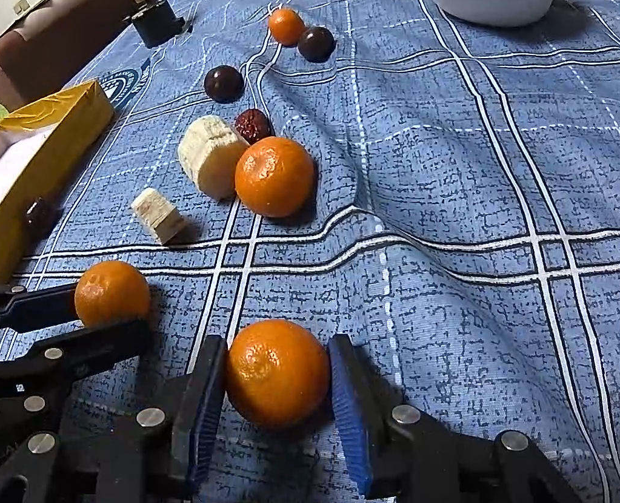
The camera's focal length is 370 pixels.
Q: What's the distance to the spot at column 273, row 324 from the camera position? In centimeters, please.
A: Around 11.4 centimeters
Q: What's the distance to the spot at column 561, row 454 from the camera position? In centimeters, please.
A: Around 7.9 centimeters
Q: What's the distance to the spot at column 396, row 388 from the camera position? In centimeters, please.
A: Around 10.3 centimeters
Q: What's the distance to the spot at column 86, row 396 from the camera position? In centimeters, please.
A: Around 13.9 centimeters
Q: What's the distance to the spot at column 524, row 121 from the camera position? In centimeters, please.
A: Around 16.4 centimeters
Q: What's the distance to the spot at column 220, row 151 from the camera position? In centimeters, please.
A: Around 16.8 centimeters
